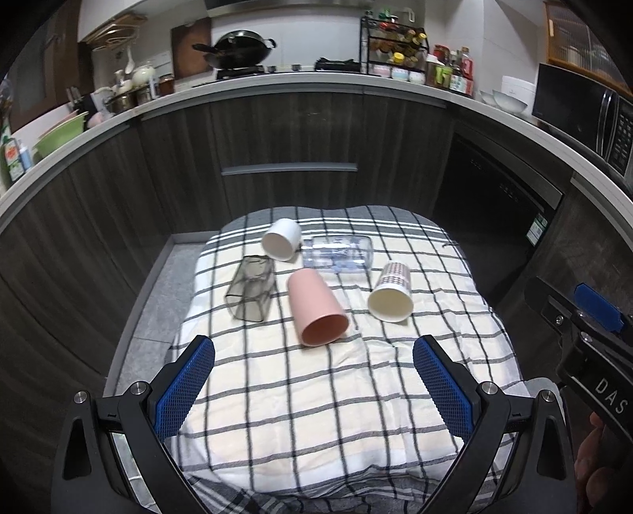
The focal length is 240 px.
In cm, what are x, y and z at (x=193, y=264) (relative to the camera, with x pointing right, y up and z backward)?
(-62.1, 1.9, -115.4)

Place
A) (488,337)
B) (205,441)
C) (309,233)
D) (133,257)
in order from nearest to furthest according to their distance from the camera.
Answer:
(205,441) < (488,337) < (309,233) < (133,257)

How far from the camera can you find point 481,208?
696mm

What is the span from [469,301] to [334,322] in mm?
277

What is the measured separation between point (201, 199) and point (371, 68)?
41.62 inches

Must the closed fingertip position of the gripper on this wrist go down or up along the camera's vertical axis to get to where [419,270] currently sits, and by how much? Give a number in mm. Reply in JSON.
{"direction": "up", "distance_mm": 31}

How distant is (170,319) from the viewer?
92.7 cm

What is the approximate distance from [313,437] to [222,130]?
102.9 cm

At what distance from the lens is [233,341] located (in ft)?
1.161

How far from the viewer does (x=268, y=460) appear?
229 millimetres

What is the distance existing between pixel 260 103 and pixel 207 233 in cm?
72.0

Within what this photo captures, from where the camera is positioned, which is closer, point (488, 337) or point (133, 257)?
point (488, 337)

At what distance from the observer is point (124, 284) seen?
2.599ft

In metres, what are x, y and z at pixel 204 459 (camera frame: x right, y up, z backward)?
(-0.142, -0.248, -0.219)

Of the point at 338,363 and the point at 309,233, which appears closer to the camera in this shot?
the point at 338,363

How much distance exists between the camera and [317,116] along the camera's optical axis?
804mm

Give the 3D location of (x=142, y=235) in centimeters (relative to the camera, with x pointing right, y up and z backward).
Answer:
(-79.2, 15.5, -91.9)

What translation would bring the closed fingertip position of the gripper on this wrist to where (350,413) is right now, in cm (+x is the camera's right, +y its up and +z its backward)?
(4.9, -15.7, -14.6)

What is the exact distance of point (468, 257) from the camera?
0.815 meters

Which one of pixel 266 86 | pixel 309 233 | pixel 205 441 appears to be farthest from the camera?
pixel 266 86

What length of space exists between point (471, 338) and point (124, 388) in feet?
3.777

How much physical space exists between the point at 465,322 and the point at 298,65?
3.433 ft

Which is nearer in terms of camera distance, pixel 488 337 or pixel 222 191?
pixel 488 337

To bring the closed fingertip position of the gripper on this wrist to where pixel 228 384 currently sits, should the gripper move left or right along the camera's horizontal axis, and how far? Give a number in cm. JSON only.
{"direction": "left", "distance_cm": 12.1}

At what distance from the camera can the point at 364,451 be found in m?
0.238

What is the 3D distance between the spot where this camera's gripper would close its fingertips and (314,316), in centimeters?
18.1

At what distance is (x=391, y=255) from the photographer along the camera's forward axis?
494 mm
